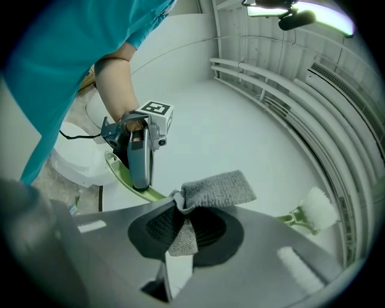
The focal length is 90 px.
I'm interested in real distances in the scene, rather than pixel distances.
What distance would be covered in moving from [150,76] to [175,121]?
1.302m

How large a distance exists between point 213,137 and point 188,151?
30.8 centimetres

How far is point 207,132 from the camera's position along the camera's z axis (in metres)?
0.999

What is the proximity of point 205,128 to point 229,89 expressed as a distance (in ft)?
3.905

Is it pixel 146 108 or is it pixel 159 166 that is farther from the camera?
pixel 159 166

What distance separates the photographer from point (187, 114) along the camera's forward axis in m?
1.231

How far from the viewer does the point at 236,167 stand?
29.29 inches

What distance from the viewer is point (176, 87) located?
1813 mm

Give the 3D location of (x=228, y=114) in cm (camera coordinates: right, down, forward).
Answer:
(49.8, -50.2, 109.8)

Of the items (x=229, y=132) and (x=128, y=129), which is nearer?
(x=128, y=129)

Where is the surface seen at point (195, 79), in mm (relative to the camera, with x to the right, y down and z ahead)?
(110, -1721, 1809)

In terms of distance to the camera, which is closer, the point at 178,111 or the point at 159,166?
the point at 159,166

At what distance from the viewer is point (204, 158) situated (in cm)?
84.5

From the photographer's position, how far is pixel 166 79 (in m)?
1.606

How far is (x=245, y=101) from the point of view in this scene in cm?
120.4

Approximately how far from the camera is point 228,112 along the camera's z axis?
111.6 centimetres

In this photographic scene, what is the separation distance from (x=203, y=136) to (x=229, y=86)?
4.716 ft

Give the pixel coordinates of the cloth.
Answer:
(213, 189)
